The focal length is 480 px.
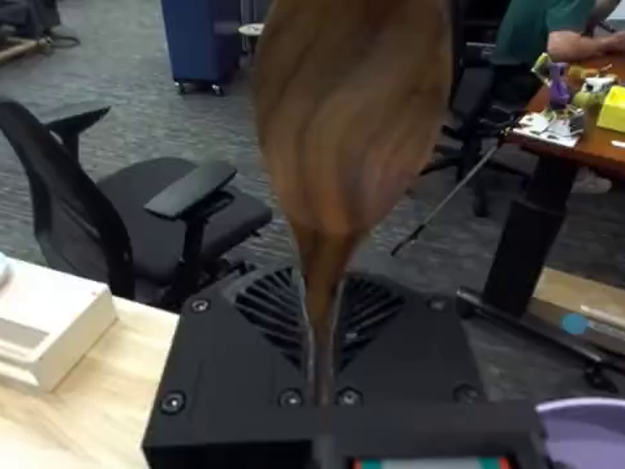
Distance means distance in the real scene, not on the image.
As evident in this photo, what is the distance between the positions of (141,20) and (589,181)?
4.256 metres

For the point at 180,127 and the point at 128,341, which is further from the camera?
the point at 180,127

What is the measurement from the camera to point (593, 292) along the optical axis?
5.563 feet

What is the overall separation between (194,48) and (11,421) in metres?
3.006

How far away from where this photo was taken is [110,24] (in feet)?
14.968

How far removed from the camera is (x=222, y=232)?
50.05 inches

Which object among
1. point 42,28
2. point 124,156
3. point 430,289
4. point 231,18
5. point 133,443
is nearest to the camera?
point 133,443

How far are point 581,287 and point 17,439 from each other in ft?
5.852

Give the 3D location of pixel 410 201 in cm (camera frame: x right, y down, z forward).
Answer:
(48.1, -16.3, 232.8)

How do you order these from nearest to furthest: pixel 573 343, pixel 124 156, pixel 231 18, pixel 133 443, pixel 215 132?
pixel 133 443 < pixel 573 343 < pixel 124 156 < pixel 215 132 < pixel 231 18

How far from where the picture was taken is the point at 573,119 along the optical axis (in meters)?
1.165

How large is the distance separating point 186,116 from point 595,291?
242.6 cm

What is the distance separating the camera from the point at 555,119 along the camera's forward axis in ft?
3.957

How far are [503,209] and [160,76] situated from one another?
2.618 meters

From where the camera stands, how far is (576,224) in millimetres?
2213

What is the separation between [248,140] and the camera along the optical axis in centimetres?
279.7

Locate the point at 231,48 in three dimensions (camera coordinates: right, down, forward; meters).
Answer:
(-0.591, -1.352, 3.446)

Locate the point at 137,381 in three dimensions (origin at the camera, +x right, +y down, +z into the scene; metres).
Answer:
(-0.181, 0.152, 0.496)

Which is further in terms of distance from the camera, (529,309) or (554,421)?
(529,309)

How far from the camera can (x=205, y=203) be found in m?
1.054

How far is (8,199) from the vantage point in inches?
85.98

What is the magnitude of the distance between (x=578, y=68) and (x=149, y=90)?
2754 mm

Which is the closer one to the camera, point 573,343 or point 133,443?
point 133,443
